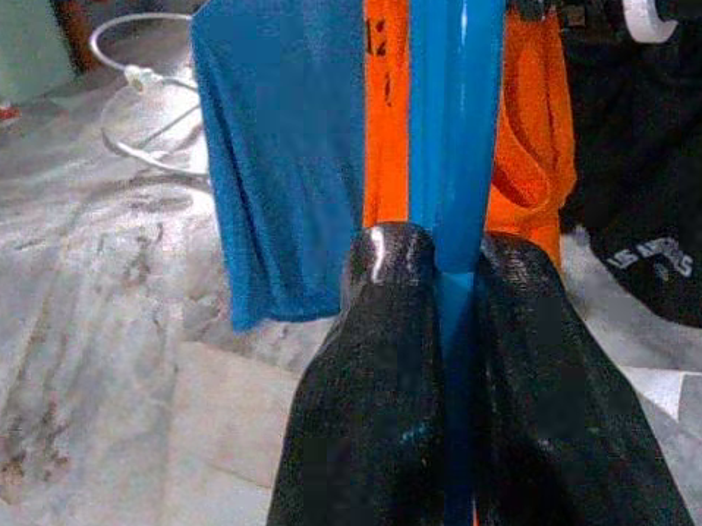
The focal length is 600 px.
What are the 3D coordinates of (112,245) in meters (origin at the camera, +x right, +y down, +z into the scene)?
(-0.567, -0.044, 1.480)

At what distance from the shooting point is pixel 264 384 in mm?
1083

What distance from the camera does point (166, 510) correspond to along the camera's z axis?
0.924 m

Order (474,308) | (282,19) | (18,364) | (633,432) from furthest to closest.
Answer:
(18,364) > (282,19) > (474,308) > (633,432)

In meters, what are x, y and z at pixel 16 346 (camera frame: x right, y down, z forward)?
(-0.650, 0.161, 1.237)

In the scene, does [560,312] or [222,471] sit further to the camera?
[222,471]

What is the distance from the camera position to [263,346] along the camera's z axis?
1155mm

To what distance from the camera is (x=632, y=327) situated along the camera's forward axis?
1081 millimetres

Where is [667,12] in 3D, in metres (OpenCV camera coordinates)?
(0.144, -0.114, 0.252)

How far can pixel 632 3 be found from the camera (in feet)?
0.815

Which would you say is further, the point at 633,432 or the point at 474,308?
the point at 474,308

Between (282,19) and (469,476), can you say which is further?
(282,19)

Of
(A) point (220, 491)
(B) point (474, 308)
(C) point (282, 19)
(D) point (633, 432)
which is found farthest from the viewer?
(A) point (220, 491)

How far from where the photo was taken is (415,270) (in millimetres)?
77

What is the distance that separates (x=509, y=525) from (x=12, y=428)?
119.5 centimetres

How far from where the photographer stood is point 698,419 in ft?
3.026

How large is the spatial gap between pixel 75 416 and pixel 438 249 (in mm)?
1135

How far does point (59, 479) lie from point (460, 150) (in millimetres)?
1079

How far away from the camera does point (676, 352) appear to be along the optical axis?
1.023 m

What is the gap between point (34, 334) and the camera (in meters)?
1.258

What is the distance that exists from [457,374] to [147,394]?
110.5 centimetres

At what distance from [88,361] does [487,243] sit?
1.220 metres
